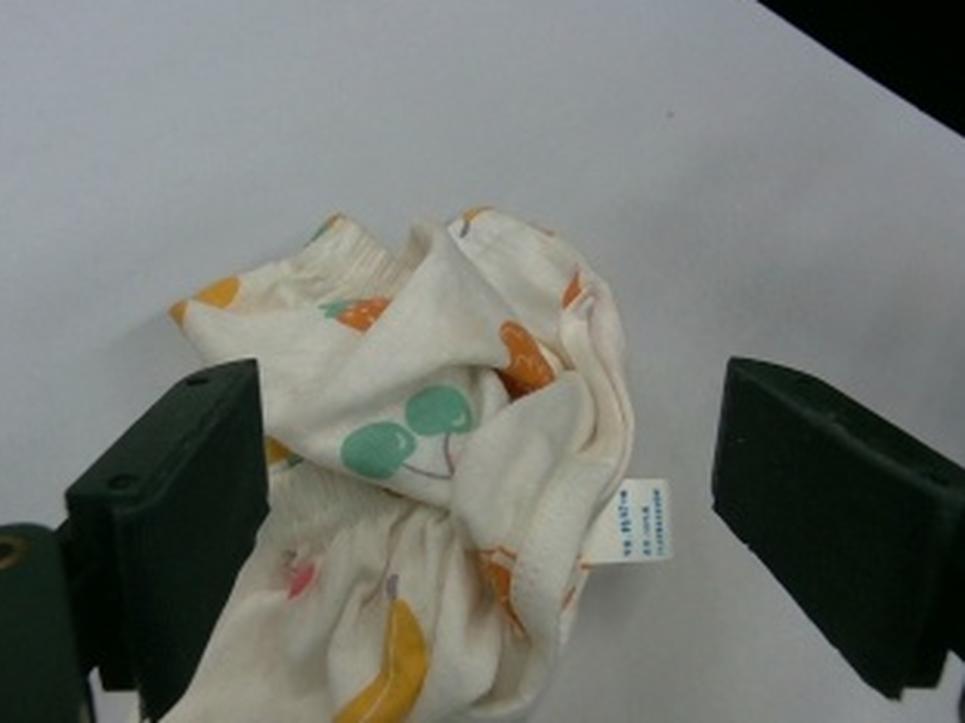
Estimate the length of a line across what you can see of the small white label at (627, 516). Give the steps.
Actual size ~ 2.1 cm
Edges: (627, 480), (627, 563)
Apparent size = 563 - 480 = 83 px
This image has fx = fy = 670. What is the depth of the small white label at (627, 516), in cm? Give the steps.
Distance from the camera = focal length * actual size / apparent size = 670 * 2.1 / 83 = 17.0 cm
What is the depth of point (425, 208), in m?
0.256
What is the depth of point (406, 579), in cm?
14.2
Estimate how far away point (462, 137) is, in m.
0.282
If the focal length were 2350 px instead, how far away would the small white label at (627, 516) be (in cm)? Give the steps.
Distance from the camera = focal length * actual size / apparent size = 2350 * 2.1 / 83 = 59.5 cm
